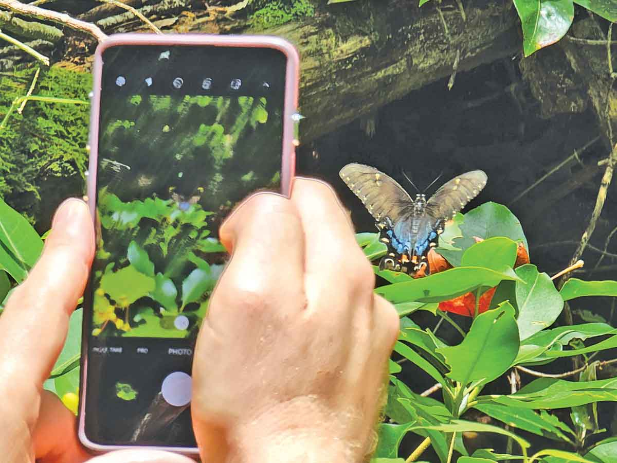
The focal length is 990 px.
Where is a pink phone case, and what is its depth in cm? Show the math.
Position in the image: (93, 150)
Edge pixels: (81, 441), (229, 36)
Size in the image = sqrt((229 - 81)^2 + (441 - 36)^2) = 431 px
Real size: about 17.6 cm
Depth = focal length * real size / size in the image = 990 * 17.6 / 431 = 40.4 cm
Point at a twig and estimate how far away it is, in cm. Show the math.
Position in the image: (556, 168)
Edge pixels: (508, 205), (599, 136)
Size in the image = sqrt((599 - 508)^2 + (205 - 136)^2) = 114 px
Real size: about 7.6 cm
Depth = focal length * real size / size in the image = 990 * 7.6 / 114 = 66.0 cm
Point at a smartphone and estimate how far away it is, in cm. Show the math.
Position in the image: (170, 213)
Edge pixels: (115, 447), (211, 37)
Size in the image = sqrt((211 - 115)^2 + (447 - 37)^2) = 421 px
Real size: about 17.3 cm
Depth = focal length * real size / size in the image = 990 * 17.3 / 421 = 40.7 cm
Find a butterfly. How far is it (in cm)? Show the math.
Position in the image: (409, 212)
Edge pixels: (364, 206), (454, 215)
Size in the image = sqrt((454 - 364)^2 + (215 - 206)^2) = 90 px
Real size: about 5.8 cm
Depth = focal length * real size / size in the image = 990 * 5.8 / 90 = 63.8 cm
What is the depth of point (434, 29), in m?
0.649
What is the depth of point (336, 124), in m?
0.650
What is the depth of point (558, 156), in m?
0.660
